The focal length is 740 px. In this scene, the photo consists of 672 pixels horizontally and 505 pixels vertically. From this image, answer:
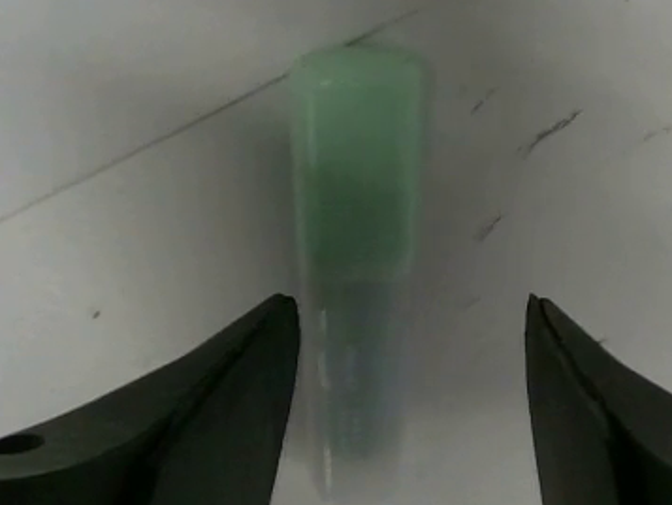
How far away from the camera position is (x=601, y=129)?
14.8cm

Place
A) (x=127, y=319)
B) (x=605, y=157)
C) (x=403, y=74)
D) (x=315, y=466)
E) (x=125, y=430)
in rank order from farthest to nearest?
1. (x=315, y=466)
2. (x=127, y=319)
3. (x=605, y=157)
4. (x=403, y=74)
5. (x=125, y=430)

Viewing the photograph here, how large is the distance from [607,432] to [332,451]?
0.386 ft

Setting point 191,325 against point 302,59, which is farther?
point 191,325

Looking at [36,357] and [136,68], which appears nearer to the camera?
[136,68]

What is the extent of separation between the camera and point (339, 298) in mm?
156

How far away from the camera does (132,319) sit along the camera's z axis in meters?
0.175

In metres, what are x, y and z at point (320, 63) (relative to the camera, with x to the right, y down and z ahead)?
(-0.002, -0.034, 0.135)

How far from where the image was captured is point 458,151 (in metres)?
0.152

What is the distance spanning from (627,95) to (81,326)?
130 millimetres

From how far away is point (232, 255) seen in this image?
0.544ft

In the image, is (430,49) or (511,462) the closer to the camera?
(430,49)

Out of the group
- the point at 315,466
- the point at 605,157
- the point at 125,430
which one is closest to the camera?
the point at 125,430

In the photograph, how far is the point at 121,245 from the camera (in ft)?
0.540

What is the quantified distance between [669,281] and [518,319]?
1.48 inches

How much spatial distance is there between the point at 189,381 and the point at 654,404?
0.059 metres

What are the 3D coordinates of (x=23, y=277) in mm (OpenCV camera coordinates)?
(-66, 5, 169)

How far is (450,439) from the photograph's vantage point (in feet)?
0.648

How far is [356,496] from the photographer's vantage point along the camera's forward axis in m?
0.206

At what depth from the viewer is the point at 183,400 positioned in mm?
93

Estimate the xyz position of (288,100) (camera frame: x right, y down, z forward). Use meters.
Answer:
(-0.009, -0.030, 0.146)

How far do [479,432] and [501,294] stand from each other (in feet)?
0.150

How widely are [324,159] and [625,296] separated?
0.279ft
